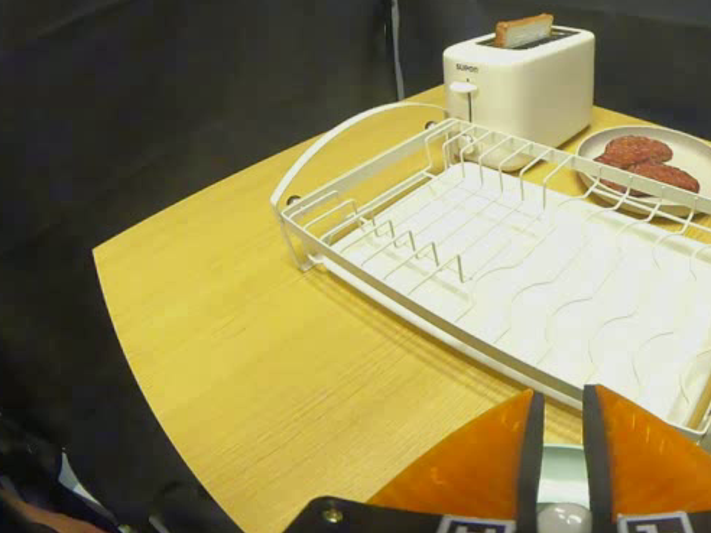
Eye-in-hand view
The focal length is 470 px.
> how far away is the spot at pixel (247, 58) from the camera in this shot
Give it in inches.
34.2 inches
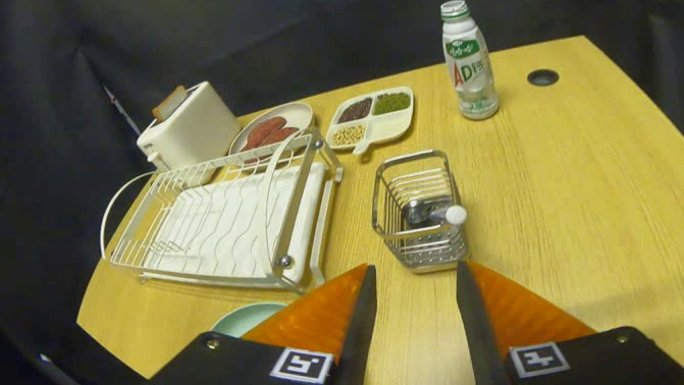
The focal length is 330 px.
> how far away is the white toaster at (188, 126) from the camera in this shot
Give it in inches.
24.4 inches
